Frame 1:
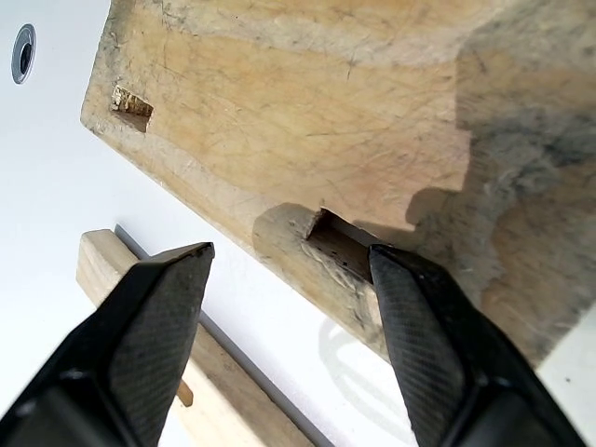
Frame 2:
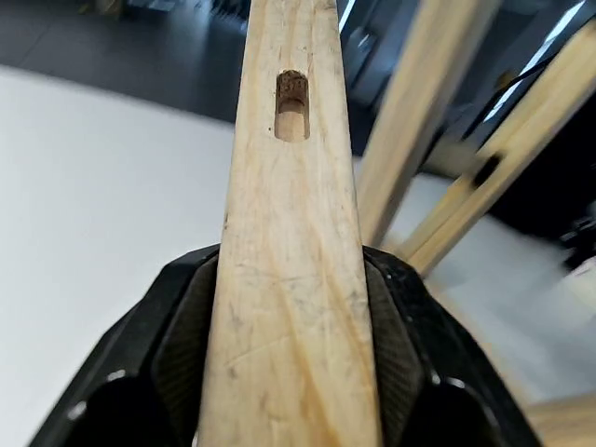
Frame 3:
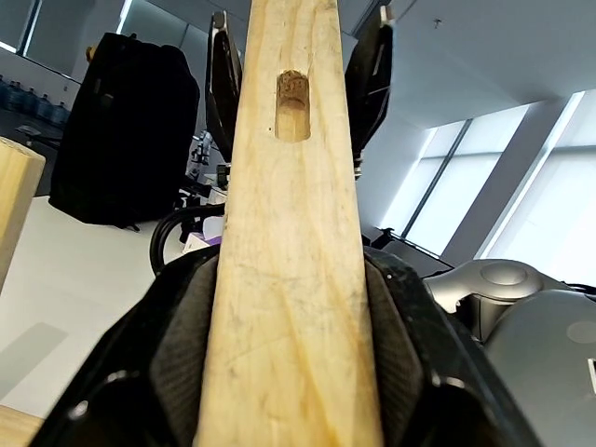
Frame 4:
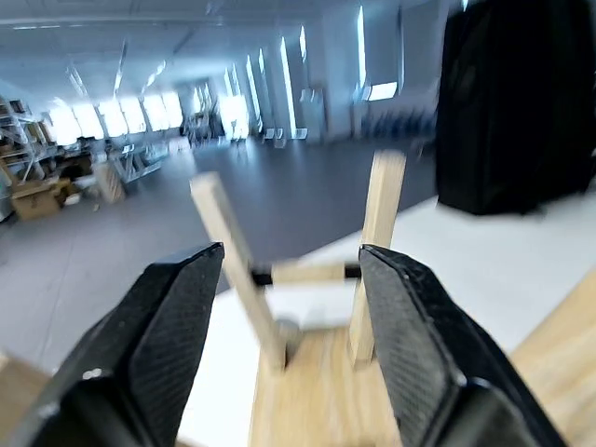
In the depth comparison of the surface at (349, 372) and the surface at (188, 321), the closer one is the surface at (188, 321).
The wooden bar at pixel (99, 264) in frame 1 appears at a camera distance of 0.17 metres.
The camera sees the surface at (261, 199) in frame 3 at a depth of 0.08 metres.
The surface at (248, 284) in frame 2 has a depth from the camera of 0.07 metres.
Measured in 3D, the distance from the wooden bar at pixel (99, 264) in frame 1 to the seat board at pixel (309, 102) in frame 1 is 0.16 metres.
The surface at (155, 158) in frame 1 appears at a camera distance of 0.14 metres.
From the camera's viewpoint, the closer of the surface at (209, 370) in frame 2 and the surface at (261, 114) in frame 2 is the surface at (209, 370) in frame 2.
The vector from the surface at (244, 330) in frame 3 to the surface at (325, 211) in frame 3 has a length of 0.04 metres.
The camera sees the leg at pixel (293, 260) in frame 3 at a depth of 0.08 metres.
